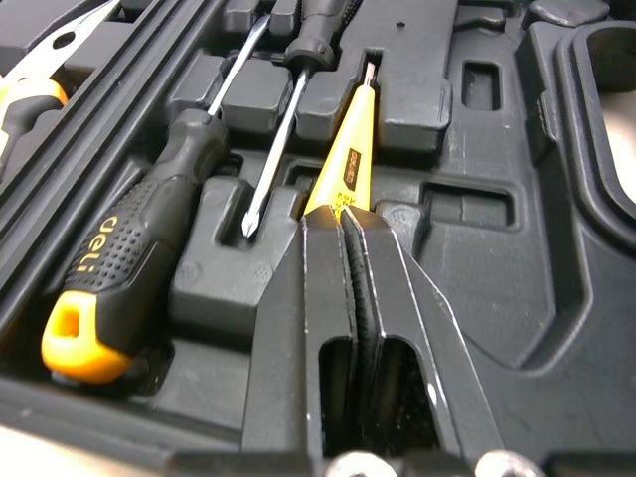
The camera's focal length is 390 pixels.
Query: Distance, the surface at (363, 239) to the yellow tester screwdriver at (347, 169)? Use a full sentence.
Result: The direct distance between the surface at (363, 239) and the yellow tester screwdriver at (347, 169) works out to 3.8 centimetres.
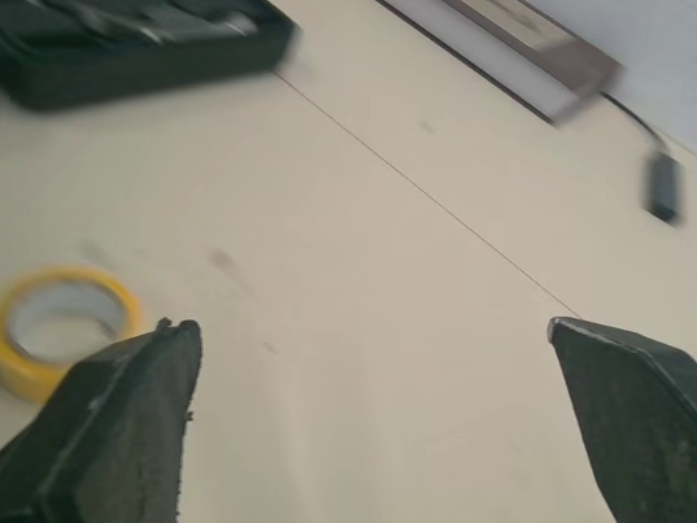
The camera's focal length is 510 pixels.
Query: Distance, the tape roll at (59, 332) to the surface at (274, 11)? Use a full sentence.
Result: The direct distance between the tape roll at (59, 332) and the surface at (274, 11) works out to 27.7 centimetres.
